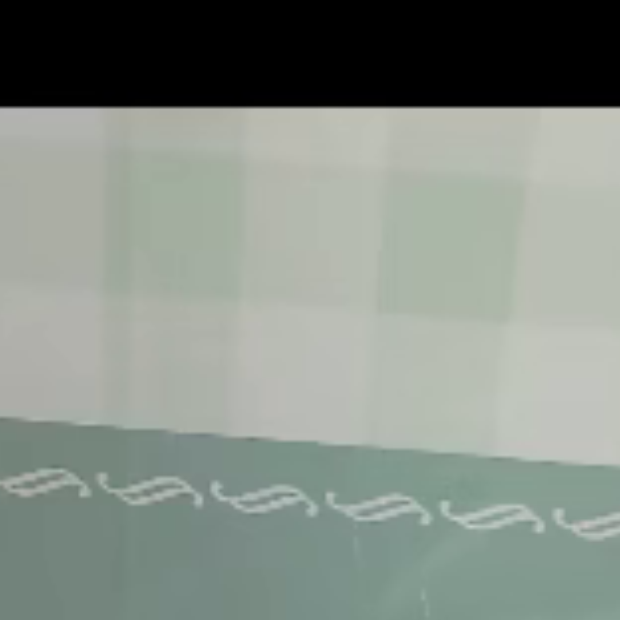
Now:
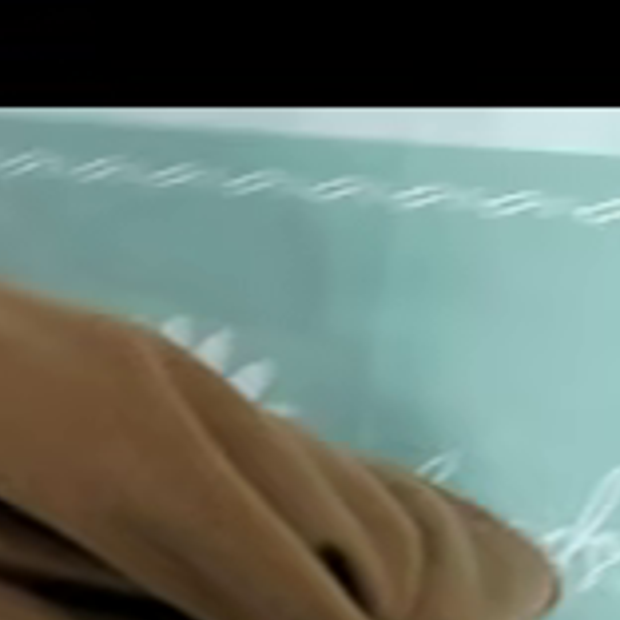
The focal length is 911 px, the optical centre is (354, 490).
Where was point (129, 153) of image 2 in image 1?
out of view
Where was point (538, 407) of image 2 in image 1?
out of view
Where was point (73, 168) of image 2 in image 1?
out of view
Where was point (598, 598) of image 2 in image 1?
out of view
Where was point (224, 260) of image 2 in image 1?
out of view
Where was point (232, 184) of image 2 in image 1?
out of view
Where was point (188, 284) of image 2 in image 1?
out of view
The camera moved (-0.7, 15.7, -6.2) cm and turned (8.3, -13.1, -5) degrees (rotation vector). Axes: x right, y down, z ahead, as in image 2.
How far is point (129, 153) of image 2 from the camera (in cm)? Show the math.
In image 1: out of view, so can't triangulate
Depth by eye ≈ 38.9 cm
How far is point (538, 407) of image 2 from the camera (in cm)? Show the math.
In image 1: out of view, so can't triangulate
Depth by eye ≈ 35.3 cm
